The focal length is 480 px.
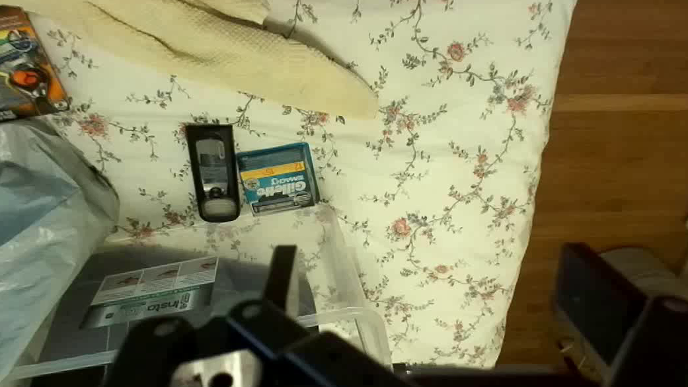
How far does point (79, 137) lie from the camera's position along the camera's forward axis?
63.2cm

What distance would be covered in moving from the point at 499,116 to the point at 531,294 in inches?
62.31

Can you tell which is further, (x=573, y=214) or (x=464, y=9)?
(x=573, y=214)

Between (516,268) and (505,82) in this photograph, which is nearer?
(505,82)

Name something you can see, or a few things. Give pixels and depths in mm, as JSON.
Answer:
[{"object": "long black bar", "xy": [215, 174], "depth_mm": 673}]

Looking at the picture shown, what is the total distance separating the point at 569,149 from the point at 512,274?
1028mm

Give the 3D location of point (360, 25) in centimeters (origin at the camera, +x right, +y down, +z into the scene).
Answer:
(2.0, -20.0, 58.3)

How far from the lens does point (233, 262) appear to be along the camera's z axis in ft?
2.54

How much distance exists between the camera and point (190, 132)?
63.8 cm

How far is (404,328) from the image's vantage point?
858mm

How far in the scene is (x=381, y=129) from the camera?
0.66 m

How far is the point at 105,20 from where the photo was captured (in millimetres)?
529

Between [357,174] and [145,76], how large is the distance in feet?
1.00

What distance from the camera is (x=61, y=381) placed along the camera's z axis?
2.185 ft

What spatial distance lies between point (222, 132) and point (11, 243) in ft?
0.88

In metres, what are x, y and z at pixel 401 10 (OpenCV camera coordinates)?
(0.068, -0.216, 0.579)

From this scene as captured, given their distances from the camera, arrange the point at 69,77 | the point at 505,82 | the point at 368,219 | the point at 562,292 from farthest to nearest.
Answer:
1. the point at 368,219
2. the point at 505,82
3. the point at 69,77
4. the point at 562,292

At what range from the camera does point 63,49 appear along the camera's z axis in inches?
22.36
